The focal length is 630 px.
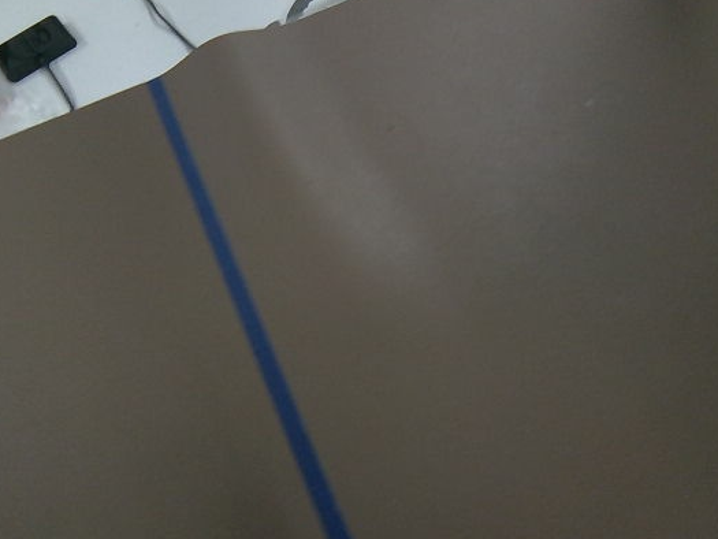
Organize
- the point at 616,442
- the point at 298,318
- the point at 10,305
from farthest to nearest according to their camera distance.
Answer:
the point at 10,305
the point at 298,318
the point at 616,442

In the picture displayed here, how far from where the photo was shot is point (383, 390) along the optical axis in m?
0.306

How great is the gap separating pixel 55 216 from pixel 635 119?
0.340 meters

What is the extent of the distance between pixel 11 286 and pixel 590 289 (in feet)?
1.034

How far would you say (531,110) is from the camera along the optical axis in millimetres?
369

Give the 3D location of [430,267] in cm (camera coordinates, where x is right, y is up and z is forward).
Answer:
(3.7, 0.1, 33.2)

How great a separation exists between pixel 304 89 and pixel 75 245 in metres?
0.167

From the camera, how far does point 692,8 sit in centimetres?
38.9

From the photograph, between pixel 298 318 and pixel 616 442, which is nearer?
pixel 616 442

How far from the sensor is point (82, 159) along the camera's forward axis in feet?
1.290

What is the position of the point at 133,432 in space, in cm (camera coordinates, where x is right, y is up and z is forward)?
(-11.1, -8.1, 31.1)

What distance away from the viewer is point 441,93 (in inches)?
15.08

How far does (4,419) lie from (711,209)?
378 mm

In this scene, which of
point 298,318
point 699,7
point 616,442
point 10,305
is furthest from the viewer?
point 699,7

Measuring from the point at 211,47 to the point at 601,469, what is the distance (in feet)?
1.128

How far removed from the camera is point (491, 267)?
1.077 feet

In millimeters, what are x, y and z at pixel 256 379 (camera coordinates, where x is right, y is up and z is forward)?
(-51, -55, 316)

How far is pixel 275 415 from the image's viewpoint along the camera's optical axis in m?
0.307

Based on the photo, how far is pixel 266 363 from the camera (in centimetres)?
31.9

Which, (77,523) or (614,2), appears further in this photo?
(614,2)

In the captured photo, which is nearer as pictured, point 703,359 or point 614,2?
point 703,359

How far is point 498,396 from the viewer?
0.980 ft
